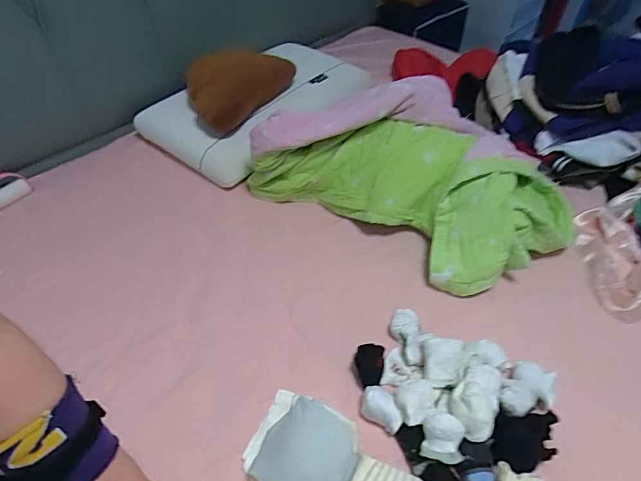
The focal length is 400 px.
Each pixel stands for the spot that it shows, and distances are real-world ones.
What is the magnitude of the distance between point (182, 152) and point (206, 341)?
0.632 m

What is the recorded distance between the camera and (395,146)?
2.984ft

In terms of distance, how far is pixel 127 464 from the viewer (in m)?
0.409

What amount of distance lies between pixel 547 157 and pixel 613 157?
0.472ft

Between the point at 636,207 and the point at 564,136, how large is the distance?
0.236 meters

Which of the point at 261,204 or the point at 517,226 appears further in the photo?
the point at 261,204

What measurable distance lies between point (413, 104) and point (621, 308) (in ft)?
1.990

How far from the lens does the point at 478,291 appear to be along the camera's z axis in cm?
83.3

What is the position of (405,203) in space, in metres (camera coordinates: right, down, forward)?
(0.194, -0.085, 0.918)

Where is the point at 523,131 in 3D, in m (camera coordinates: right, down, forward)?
(0.523, -0.281, 1.036)

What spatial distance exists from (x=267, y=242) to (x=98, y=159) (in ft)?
2.209

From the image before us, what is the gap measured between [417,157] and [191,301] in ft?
1.941

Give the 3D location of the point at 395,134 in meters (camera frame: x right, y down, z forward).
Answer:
(0.175, -0.247, 0.932)

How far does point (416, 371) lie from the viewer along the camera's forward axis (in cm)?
71.6

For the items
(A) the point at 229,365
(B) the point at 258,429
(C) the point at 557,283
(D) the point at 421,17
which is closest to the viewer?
(B) the point at 258,429

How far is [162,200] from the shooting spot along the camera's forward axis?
3.784 ft

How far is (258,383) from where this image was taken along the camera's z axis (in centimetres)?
72.5

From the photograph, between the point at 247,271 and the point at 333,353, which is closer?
the point at 333,353

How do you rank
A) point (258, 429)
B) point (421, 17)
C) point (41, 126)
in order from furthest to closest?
1. point (421, 17)
2. point (41, 126)
3. point (258, 429)

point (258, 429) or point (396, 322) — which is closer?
point (258, 429)

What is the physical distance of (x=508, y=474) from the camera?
586 millimetres

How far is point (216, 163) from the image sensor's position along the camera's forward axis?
1141 mm

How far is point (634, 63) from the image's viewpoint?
1056 mm
